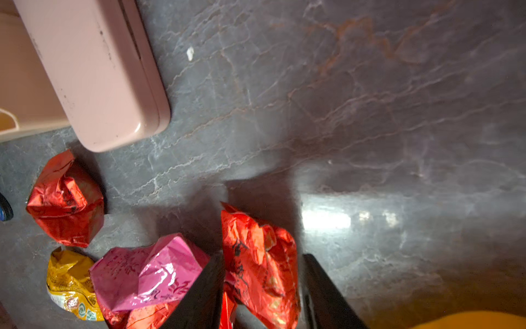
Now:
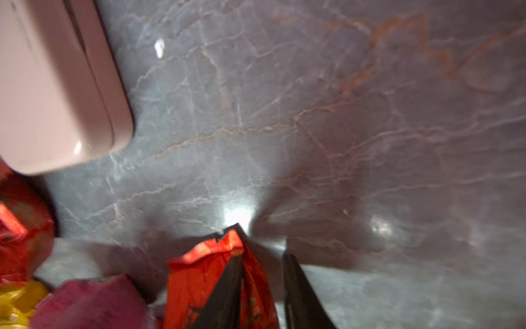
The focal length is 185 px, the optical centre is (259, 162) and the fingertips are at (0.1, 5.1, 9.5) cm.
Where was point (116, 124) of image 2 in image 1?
[161, 111]
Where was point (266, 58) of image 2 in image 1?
[266, 54]
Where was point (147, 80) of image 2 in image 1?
[181, 77]
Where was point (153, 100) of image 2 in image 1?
[185, 92]
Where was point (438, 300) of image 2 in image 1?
[403, 225]
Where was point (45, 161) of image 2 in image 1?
[114, 138]
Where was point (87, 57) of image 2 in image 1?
[142, 64]
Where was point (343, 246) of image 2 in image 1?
[331, 190]
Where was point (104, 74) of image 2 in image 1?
[152, 75]
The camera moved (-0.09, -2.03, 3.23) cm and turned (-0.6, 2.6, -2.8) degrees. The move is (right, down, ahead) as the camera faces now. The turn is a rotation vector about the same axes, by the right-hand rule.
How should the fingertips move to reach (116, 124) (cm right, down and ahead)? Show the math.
Match in image 1: (161, 111)
Lens distortion: small
With the camera's turn undone = (161, 111) rotated by (0.6, -2.6, 2.8) degrees = (152, 103)
Disparity in x = 152 - 116 = 36 px
Pixels from centre = 152 - 259 = -107 px
Depth = (focal length · move right - pixels from centre · move ahead) / disparity = (185 · (-0.09) - (-107) · 3.23) / 36 = (-16.65 - (-345.61)) / 36 = 328.96 / 36 = 9.1 cm
Right of the camera ≈ -7.1 cm
Down from the camera ≈ -1.7 cm
From the fingertips = (right, down, depth) - fingertips = (-7.1, -1.7, 9.1) - (0.1, 5.1, 9.5) = (-7.2, -6.8, -0.4) cm
Between the fingers? no
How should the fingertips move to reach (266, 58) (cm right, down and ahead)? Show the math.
Match in image 1: (266, 54)
Lens distortion: small
With the camera's turn undone = (266, 54) rotated by (0.6, -2.6, 2.8) degrees = (263, 52)
Disparity in y = 52 - 58 = -6 px, too small to triangulate
Estimated depth ≈ 7.6 cm
Right of the camera ≈ 0.3 cm
Down from the camera ≈ -4.0 cm
From the fingertips = (right, down, depth) - fingertips = (0.3, -4.0, 7.6) - (0.1, 5.1, 9.5) = (0.2, -9.1, -1.9) cm
Between the fingers? no
